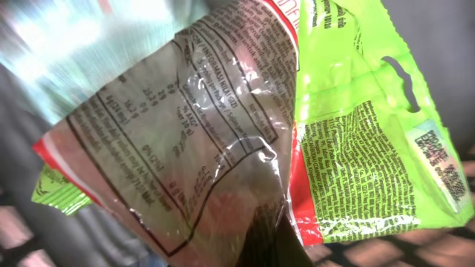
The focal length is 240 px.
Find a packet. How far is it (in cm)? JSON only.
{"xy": [171, 147], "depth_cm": 7.2}
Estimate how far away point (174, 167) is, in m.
0.071
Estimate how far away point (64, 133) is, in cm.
6.4
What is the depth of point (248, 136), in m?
0.080
